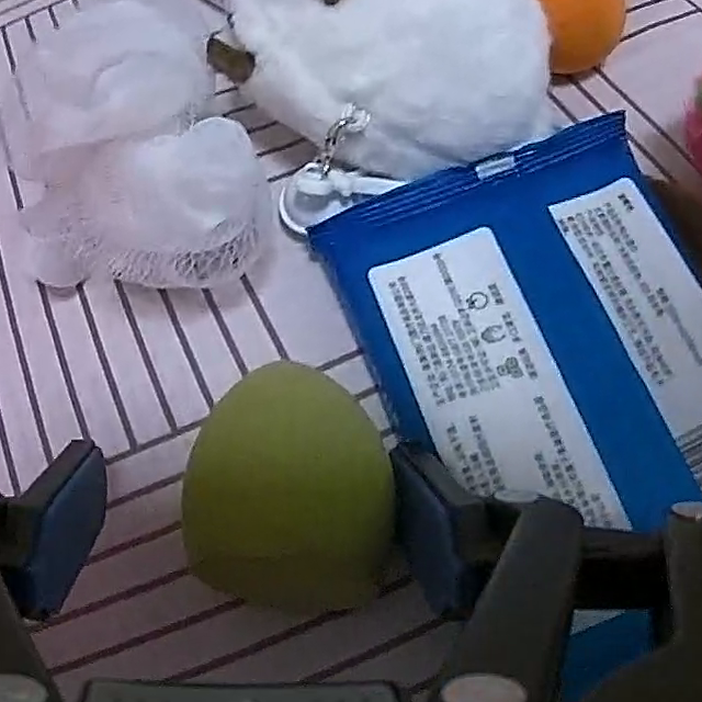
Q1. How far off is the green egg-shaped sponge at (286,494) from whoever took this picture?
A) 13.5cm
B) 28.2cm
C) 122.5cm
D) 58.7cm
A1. A)

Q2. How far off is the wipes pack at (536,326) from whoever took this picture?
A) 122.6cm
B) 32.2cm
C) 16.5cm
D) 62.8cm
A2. C)

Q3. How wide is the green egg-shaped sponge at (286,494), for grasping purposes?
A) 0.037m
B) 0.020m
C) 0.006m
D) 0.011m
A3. A)

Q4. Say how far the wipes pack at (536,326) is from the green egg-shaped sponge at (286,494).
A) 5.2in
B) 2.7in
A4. B)

